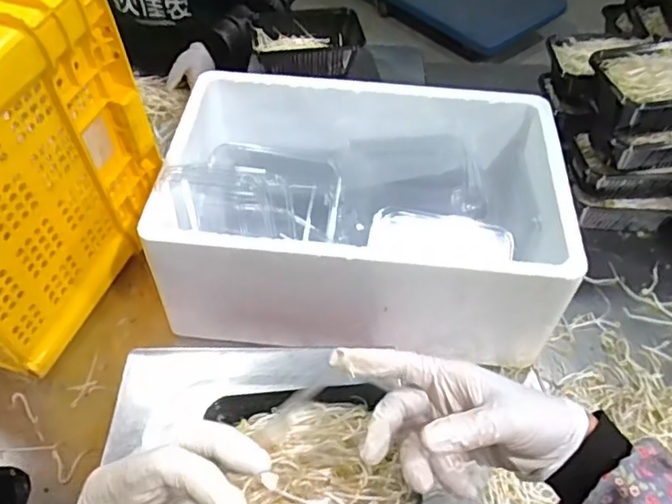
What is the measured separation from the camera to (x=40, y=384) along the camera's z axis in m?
0.72

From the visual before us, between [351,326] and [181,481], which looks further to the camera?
[351,326]

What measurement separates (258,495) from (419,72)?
2.428 feet

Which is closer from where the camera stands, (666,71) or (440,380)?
(440,380)

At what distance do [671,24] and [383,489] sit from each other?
0.84m

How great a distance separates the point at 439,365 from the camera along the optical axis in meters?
0.39

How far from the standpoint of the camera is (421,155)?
825mm

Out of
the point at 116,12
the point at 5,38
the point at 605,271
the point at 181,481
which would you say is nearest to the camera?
the point at 181,481

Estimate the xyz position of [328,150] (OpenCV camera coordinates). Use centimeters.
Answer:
(-1.1, -15.0, 85.7)

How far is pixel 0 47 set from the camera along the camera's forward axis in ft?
1.73

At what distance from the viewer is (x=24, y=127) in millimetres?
591

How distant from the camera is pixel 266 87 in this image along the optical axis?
80.3cm

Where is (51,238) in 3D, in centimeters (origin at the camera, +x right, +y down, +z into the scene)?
(-33.4, -1.6, 67.6)

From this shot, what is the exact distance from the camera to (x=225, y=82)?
79.3cm

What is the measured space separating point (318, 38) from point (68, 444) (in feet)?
2.38

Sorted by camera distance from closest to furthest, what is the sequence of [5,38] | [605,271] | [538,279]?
1. [5,38]
2. [538,279]
3. [605,271]

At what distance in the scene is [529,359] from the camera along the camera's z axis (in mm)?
723

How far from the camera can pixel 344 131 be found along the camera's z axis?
839mm

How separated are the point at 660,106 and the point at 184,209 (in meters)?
0.58

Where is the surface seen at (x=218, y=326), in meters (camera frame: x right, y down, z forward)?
(-0.148, 0.094, 0.728)

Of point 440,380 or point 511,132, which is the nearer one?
point 440,380

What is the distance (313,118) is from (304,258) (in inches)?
11.37

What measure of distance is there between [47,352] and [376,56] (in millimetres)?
701
